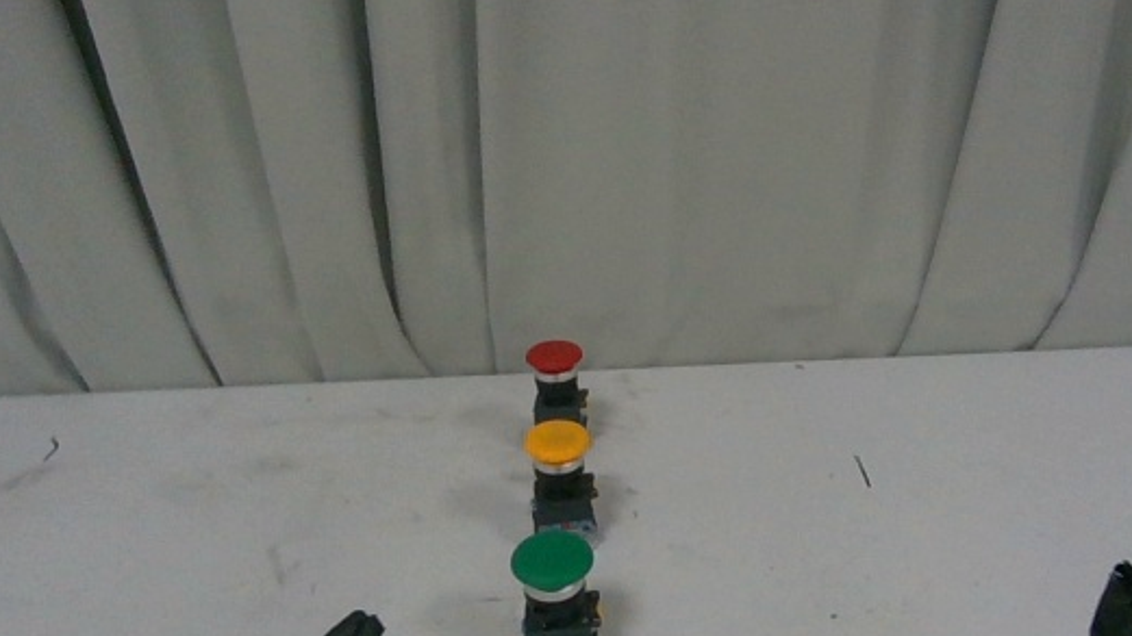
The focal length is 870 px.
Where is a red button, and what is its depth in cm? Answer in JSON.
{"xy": [550, 357], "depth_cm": 57.9}
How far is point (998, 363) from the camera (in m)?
0.716
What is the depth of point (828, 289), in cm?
67.9
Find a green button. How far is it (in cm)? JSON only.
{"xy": [550, 561], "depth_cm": 39.5}
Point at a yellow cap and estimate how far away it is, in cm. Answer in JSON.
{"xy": [555, 443], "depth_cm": 48.5}
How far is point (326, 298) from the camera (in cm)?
65.8
